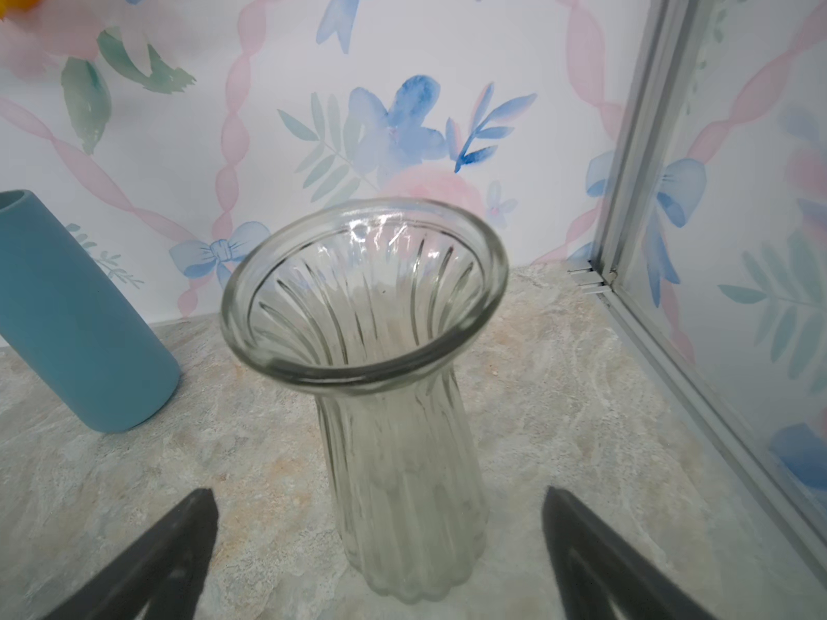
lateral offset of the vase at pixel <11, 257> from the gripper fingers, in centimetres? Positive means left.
26.9
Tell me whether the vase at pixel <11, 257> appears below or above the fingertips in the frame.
above
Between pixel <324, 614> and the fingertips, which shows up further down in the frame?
pixel <324, 614>
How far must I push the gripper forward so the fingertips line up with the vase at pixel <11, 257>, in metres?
0.188
